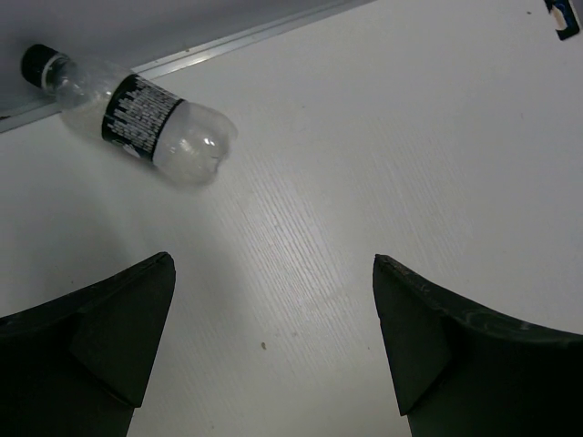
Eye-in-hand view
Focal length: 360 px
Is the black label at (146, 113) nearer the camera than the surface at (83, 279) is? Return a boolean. true
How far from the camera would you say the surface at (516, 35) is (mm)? ~394 millimetres
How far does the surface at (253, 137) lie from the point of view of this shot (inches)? ~12.6 inches
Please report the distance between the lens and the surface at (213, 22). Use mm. ~326 millimetres
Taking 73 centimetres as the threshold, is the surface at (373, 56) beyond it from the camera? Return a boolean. false
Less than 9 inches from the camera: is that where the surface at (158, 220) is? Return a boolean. false
